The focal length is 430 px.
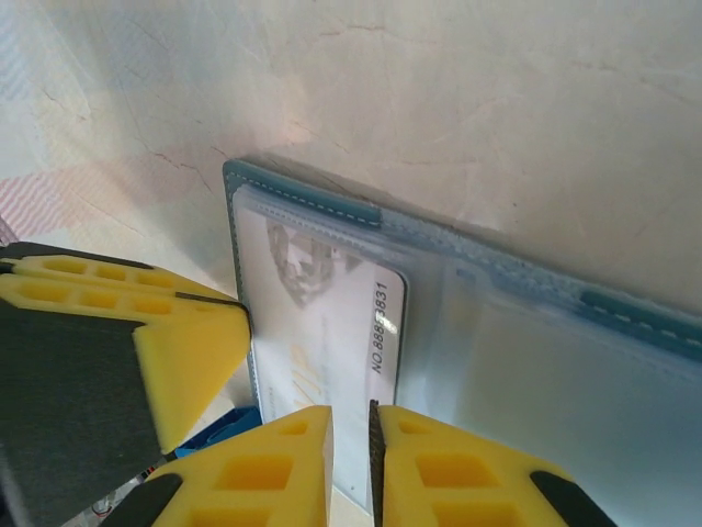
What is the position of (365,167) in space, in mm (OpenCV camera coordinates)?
(4, -22, 96)

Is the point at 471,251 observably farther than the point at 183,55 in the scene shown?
No

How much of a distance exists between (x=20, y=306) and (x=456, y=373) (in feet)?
0.31

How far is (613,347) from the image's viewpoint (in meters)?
0.07

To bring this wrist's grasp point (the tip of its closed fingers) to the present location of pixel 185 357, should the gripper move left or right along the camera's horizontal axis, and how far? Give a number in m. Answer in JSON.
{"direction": "left", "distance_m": 0.042}

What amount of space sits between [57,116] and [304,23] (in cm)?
19.0

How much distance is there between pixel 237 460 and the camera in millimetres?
68

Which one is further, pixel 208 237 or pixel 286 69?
pixel 208 237

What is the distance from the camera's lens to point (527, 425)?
0.09 metres

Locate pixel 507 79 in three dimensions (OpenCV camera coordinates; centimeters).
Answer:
(2.6, -3.0, 6.9)

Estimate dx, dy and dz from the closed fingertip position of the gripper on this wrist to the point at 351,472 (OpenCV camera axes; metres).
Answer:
(0.000, 0.026, 0.033)

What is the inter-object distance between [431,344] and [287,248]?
42 mm

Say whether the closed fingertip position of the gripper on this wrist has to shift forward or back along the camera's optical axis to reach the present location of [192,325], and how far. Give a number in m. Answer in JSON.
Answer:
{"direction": "forward", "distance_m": 0.018}

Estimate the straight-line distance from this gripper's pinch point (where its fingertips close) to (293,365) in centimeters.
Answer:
3.7

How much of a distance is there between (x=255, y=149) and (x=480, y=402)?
0.09 meters

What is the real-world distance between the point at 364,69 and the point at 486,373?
0.218 ft

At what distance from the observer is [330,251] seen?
98 mm

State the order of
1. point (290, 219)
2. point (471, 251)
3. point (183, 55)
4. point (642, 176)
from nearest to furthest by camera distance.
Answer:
point (642, 176) < point (471, 251) < point (290, 219) < point (183, 55)

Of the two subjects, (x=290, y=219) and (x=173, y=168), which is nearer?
(x=290, y=219)

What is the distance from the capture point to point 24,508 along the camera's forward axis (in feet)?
0.32

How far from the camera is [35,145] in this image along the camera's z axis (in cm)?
26.5

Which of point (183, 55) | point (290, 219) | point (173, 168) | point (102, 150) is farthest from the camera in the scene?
point (102, 150)

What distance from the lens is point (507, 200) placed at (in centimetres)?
7.7

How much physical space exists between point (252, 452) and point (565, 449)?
0.06m

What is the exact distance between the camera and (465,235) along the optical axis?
8.5 cm

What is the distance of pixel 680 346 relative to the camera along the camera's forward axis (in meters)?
0.06

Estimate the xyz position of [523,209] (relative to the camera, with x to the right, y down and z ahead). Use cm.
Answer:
(3.1, -1.0, 7.5)
